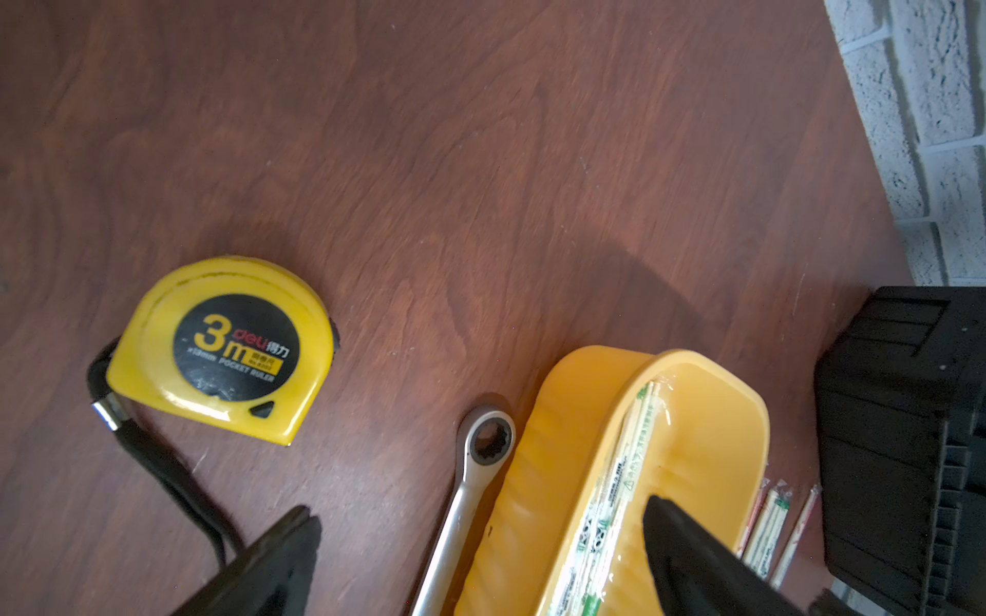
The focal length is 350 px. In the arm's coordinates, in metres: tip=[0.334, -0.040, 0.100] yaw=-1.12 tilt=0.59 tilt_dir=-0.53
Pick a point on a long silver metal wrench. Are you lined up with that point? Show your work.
Long silver metal wrench: pixel (484, 447)
Where the gripper would land: (402, 396)
Error right in the picture: about 0.044 m
Error up in the picture: about -0.036 m
Picture right, in the arm's axes = (cos(yaw), sin(yaw)) = (cos(-1.12), sin(-1.12)) = (0.436, -0.900)
Picture up, in the arm's axes = (-sin(yaw), cos(yaw)) = (0.900, 0.436)
Move = error right * picture right + error up * picture up = 0.044 * (0.436, -0.900) + (-0.036) * (0.900, 0.436) = (-0.013, -0.055) m
Target = tip + move = (0.334, -0.040) + (-0.013, -0.055) = (0.321, -0.095) m
Length of the move = sqrt((-0.013)^2 + (-0.055)^2) = 0.057 m
Lined up (within 0.02 m)? 0.057 >= 0.02, so no
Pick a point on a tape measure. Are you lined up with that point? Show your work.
Tape measure: pixel (227, 345)
Where the gripper would land: (402, 396)
Error right in the picture: about -0.063 m
Error up in the picture: about 0.037 m
Picture right, in the arm's axes = (cos(yaw), sin(yaw)) = (cos(-1.12), sin(-1.12)) = (0.436, -0.900)
Picture up, in the arm's axes = (-sin(yaw), cos(yaw)) = (0.900, 0.436)
Move = error right * picture right + error up * picture up = -0.063 * (0.436, -0.900) + 0.037 * (0.900, 0.436) = (0.006, 0.073) m
Target = tip + move = (0.334, -0.040) + (0.006, 0.073) = (0.340, 0.033) m
Length of the move = sqrt(0.006^2 + 0.073^2) = 0.073 m
Lined up (within 0.02 m)? 0.073 >= 0.02, so no
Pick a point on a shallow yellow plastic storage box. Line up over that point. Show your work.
Shallow yellow plastic storage box: pixel (706, 454)
Where the gripper would land: (402, 396)
Error right in the picture: about 0.190 m
Error up in the picture: about -0.060 m
Picture right, in the arm's axes = (cos(yaw), sin(yaw)) = (cos(-1.12), sin(-1.12)) = (0.436, -0.900)
Picture up, in the arm's axes = (-sin(yaw), cos(yaw)) = (0.900, 0.436)
Move = error right * picture right + error up * picture up = 0.190 * (0.436, -0.900) + (-0.060) * (0.900, 0.436) = (0.029, -0.197) m
Target = tip + move = (0.334, -0.040) + (0.029, -0.197) = (0.363, -0.237) m
Length of the move = sqrt(0.029^2 + (-0.197)^2) = 0.199 m
Lined up to begin with (within 0.02 m)? 0.199 >= 0.02, so no
